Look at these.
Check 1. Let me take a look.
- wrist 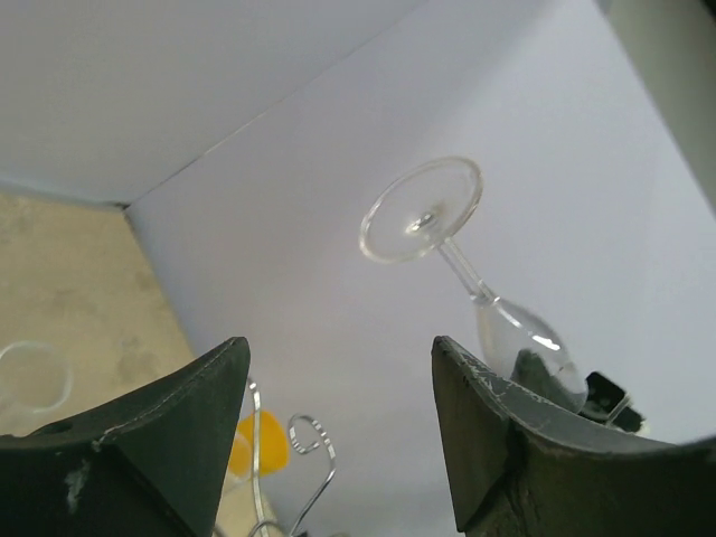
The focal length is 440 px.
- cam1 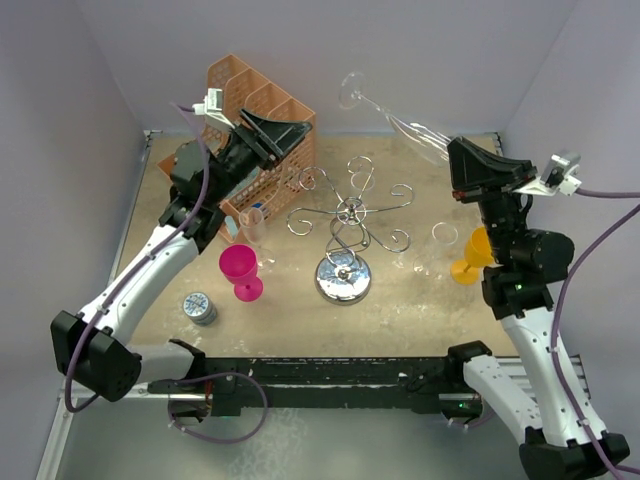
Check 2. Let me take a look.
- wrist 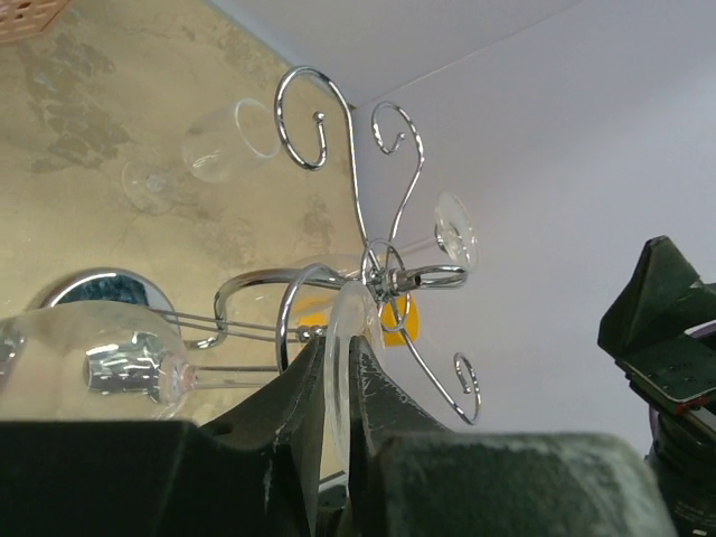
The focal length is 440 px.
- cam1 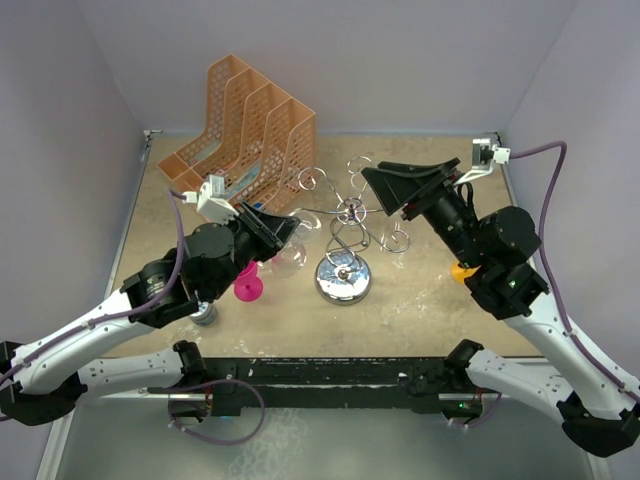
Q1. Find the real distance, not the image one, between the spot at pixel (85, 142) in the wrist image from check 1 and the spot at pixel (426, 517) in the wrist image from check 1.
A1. 84.1 centimeters

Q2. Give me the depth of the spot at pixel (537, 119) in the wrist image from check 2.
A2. 77.6 centimeters

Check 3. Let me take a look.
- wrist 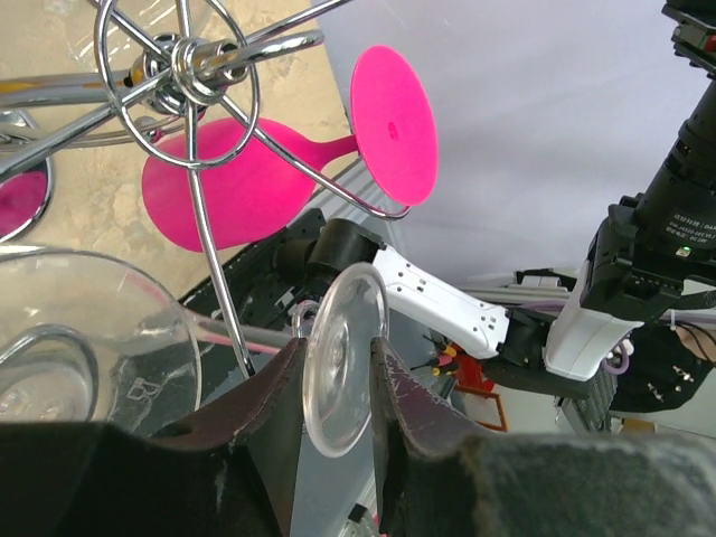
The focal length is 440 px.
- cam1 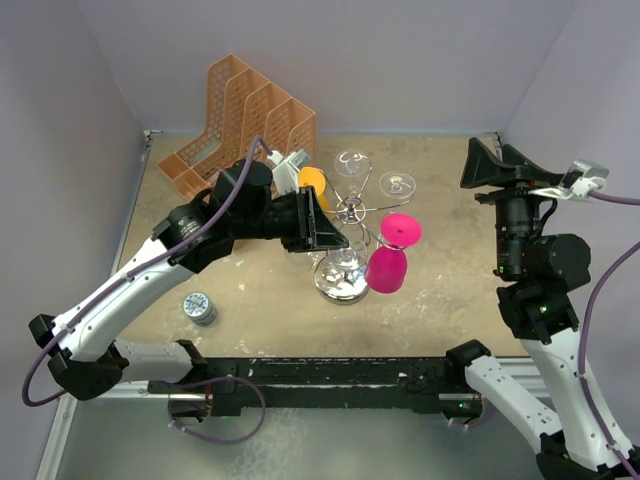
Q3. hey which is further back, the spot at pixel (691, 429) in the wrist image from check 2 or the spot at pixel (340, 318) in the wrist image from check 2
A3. the spot at pixel (691, 429) in the wrist image from check 2

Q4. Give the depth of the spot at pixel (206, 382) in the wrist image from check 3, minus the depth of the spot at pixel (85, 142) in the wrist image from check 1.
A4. -14.2 centimeters

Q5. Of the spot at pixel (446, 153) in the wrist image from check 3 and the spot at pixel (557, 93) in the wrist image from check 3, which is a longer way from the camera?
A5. the spot at pixel (446, 153) in the wrist image from check 3

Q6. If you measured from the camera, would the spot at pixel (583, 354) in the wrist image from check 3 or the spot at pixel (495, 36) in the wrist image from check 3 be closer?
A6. the spot at pixel (583, 354) in the wrist image from check 3

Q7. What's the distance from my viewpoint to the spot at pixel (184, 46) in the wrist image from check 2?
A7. 58.6 centimeters

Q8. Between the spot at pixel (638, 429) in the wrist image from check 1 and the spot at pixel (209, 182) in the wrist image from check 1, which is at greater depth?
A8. the spot at pixel (209, 182) in the wrist image from check 1

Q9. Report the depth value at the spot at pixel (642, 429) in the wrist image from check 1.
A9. 40.7 centimeters

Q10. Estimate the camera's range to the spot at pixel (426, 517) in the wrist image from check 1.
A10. 77.6 centimeters

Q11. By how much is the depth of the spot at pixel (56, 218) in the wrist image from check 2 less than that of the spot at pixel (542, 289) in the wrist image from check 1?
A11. 34.4 centimeters

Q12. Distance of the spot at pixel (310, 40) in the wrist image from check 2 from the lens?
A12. 77.5 centimeters

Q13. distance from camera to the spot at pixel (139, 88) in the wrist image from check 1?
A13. 61.1 centimeters

